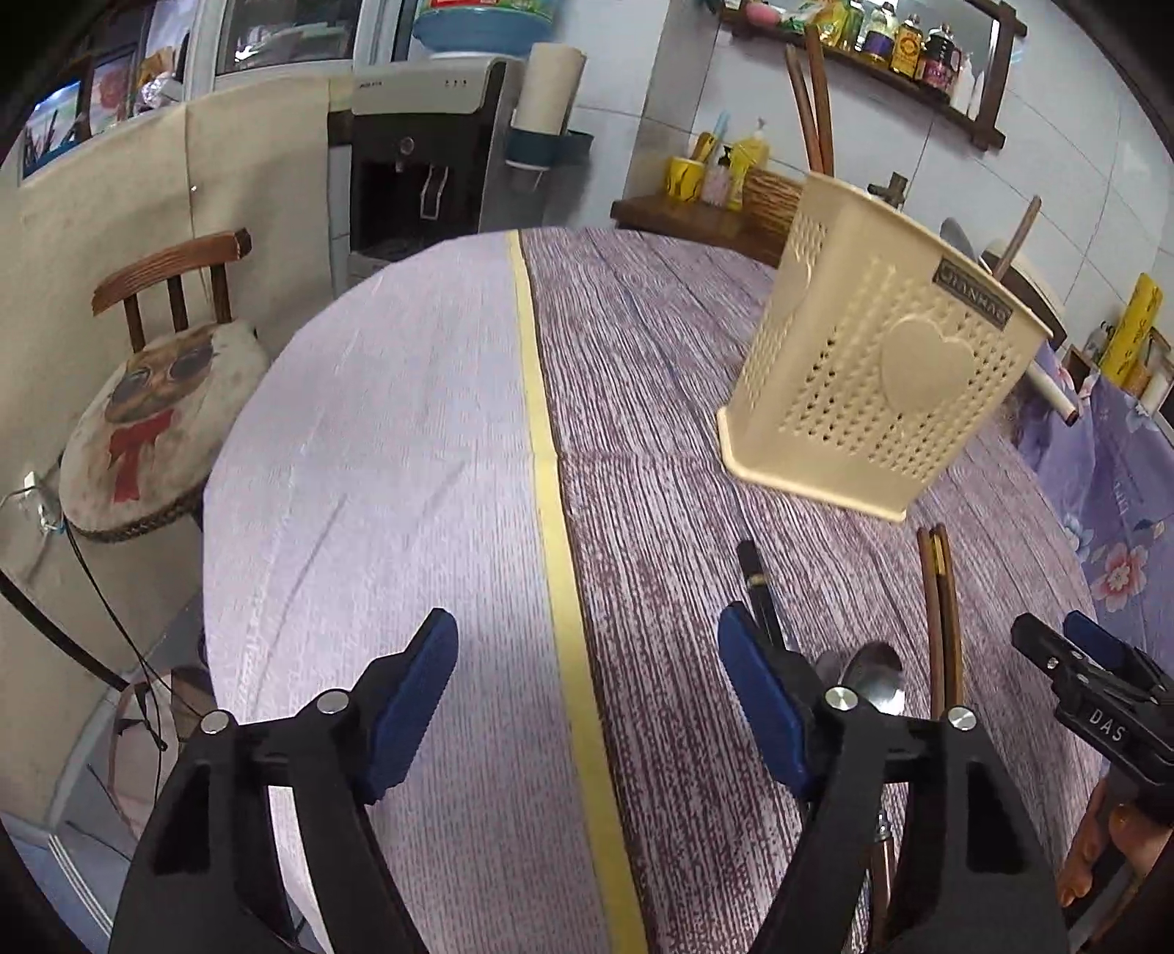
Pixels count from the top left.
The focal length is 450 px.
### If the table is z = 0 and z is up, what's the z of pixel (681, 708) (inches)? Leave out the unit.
0.0

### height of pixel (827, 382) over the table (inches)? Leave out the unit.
2.6

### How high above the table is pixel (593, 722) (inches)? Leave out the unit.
0.0

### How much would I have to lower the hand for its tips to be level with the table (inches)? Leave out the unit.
1.1

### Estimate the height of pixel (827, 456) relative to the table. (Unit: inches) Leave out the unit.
1.1

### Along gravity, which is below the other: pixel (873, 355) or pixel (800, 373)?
pixel (800, 373)

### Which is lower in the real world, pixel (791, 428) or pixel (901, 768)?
pixel (791, 428)

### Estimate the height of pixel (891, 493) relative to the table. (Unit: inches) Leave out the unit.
0.7

